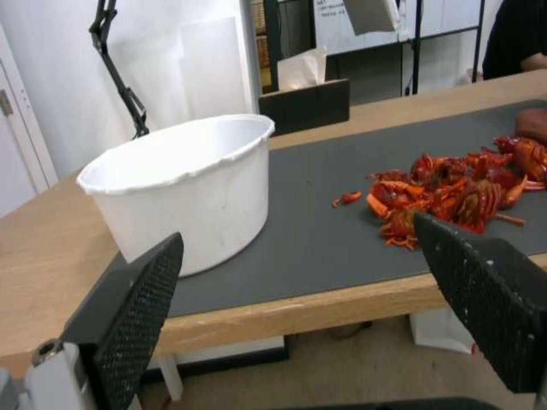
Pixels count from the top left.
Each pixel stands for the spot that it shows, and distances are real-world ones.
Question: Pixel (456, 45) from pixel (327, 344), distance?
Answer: Best guess: 98.1 inches.

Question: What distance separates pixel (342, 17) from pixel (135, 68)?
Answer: The distance is about 76.7 inches.

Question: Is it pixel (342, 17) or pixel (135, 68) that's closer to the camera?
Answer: It's pixel (135, 68).

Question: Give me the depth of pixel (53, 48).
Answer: That's 29.8 inches.

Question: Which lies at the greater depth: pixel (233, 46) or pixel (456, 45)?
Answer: That's pixel (456, 45).

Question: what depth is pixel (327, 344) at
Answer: That's 45.7 inches.

